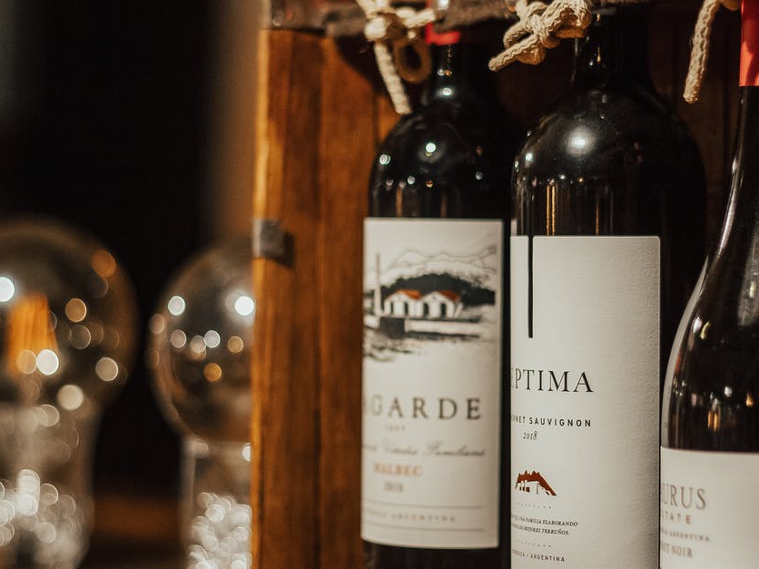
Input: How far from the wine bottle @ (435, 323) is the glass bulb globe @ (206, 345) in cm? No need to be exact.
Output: Around 36 cm, point to point.
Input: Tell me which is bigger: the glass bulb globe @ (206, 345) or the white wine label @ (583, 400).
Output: Probably the white wine label.
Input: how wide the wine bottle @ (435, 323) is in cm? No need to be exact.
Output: 7 cm or so.
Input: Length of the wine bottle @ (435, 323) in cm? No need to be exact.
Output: 26 cm, roughly.
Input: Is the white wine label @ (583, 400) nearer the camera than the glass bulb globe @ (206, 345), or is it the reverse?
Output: The white wine label sits closer.
